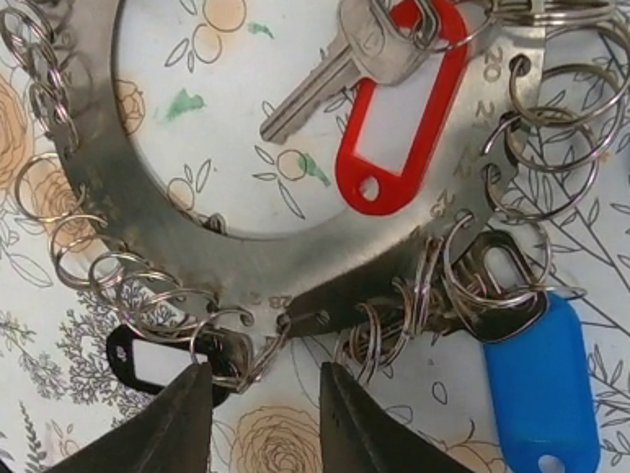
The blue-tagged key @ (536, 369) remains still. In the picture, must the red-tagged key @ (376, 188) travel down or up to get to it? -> down
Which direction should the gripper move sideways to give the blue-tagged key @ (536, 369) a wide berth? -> left
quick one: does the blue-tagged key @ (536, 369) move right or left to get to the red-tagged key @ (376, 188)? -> left
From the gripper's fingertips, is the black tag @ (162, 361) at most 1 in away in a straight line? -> no
